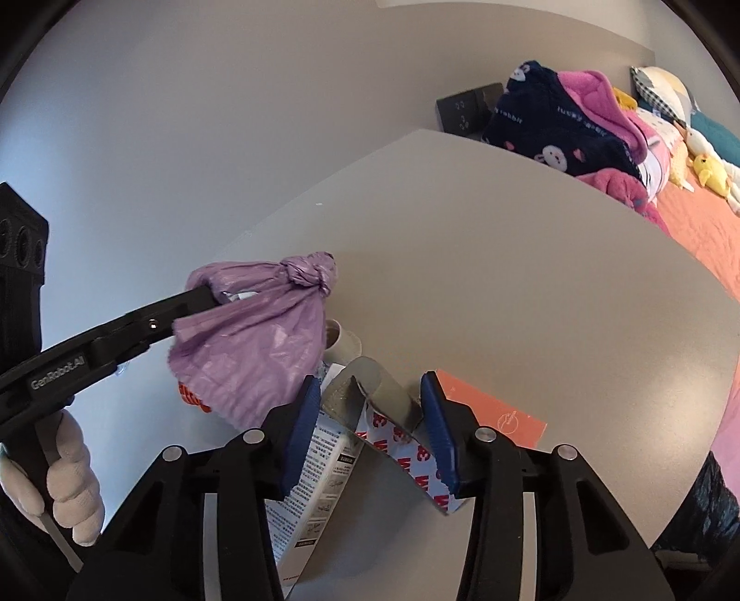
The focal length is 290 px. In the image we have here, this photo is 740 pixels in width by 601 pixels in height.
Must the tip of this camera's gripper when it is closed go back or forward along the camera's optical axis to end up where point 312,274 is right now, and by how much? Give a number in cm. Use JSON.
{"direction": "forward", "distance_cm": 2.1}

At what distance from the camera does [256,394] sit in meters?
0.12

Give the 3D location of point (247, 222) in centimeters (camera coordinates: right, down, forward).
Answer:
(-16.6, -12.0, 34.8)

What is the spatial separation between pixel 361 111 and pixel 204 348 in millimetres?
365

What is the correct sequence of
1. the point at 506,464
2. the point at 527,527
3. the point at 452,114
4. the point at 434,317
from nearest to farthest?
the point at 506,464 < the point at 527,527 < the point at 434,317 < the point at 452,114

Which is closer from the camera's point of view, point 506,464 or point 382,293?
point 506,464

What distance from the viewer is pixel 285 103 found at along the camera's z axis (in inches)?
10.73

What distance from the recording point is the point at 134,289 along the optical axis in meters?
0.30

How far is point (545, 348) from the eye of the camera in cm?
14.4

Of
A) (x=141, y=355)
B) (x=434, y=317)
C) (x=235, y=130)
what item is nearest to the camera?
(x=434, y=317)

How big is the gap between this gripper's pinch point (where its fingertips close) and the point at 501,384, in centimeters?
7.3

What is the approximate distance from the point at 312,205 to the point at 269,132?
115mm

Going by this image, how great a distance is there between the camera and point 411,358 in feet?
0.56

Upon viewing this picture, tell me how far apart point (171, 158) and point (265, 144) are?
0.398 feet

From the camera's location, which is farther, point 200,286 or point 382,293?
point 382,293

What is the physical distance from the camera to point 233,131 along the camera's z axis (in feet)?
0.86

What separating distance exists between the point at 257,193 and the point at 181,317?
10.77 inches

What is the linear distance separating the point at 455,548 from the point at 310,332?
13.5 cm

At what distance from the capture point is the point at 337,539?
0.393ft

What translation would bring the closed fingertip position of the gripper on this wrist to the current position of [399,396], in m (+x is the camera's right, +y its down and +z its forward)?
(0.010, -0.002, -0.020)

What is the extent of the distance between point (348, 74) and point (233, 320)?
0.35m

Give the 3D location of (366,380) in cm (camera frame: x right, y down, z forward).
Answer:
(-0.2, 2.8, 11.2)

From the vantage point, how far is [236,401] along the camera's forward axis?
0.12m

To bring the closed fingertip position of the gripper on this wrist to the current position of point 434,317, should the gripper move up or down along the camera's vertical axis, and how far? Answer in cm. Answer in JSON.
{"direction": "up", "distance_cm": 3.2}

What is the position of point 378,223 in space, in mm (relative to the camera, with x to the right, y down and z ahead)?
(8, -83, 261)

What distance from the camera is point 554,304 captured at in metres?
0.16

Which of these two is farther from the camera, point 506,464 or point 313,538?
point 313,538
